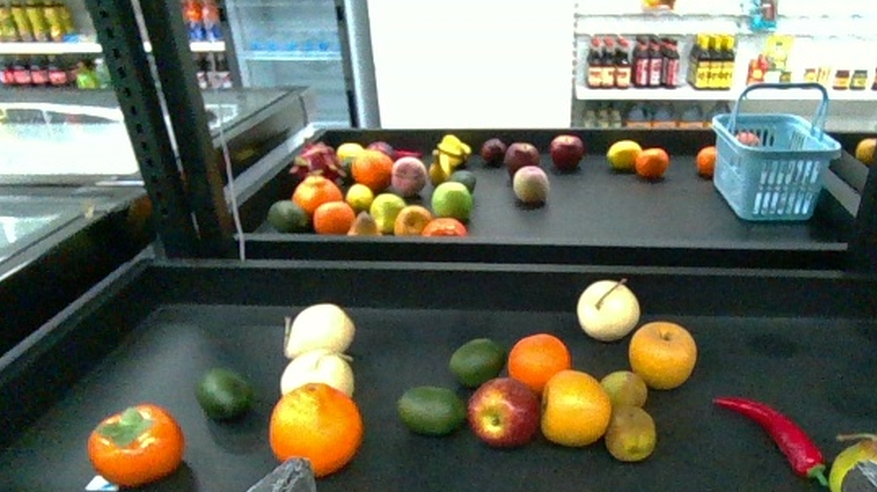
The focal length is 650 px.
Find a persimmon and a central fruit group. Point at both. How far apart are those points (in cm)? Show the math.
Persimmon: pixel (137, 443), depth ≈ 66.1 cm
Central fruit group: pixel (561, 388), depth ≈ 72.9 cm
Difference in the image plane ≈ 44.2 cm
Depth difference = 72.9 − 66.1 = 6.8 cm
Distance = √(difference in the image plane² + depth difference²) = √(44.2² + 6.8²) = 44.7 cm
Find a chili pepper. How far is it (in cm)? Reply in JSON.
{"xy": [780, 434], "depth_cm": 73.4}
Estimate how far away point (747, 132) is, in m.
1.520
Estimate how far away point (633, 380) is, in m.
0.787
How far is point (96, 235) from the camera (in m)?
1.001
